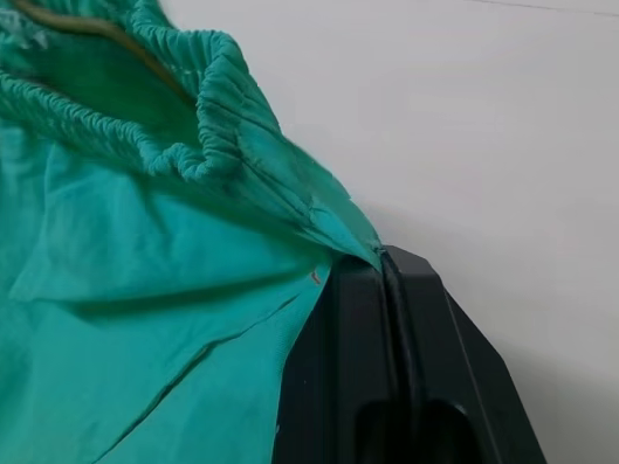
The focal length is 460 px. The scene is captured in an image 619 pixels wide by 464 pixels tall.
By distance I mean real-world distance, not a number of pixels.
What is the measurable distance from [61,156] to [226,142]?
2.80 inches

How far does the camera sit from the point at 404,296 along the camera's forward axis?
70 mm

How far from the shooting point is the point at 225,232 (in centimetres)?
11.5

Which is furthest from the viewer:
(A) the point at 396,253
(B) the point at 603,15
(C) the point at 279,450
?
(B) the point at 603,15

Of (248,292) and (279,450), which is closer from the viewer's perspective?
(279,450)

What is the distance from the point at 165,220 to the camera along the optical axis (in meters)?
0.122

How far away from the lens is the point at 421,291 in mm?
71

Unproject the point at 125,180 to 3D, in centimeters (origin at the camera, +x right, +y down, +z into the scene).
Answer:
(-5.1, -1.4, 12.8)

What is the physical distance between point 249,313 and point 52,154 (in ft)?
0.260

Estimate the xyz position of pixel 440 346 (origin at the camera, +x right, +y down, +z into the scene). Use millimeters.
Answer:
(18, 16, 64)

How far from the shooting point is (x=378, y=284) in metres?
0.075

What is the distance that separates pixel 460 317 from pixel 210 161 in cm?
5.7

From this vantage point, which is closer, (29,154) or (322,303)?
(322,303)

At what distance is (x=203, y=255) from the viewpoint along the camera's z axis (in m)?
0.116

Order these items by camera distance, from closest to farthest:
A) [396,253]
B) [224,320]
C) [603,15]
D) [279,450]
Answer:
1. [279,450]
2. [396,253]
3. [224,320]
4. [603,15]

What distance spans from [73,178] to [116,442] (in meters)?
0.073

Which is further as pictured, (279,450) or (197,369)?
(197,369)

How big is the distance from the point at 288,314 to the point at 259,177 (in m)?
0.033

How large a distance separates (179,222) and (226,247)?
0.052ft

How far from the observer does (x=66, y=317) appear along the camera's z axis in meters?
0.131

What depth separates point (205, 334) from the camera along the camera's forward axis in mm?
114

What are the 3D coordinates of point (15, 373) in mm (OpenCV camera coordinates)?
(-82, 40, 131)

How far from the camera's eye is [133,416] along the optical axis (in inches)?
4.44
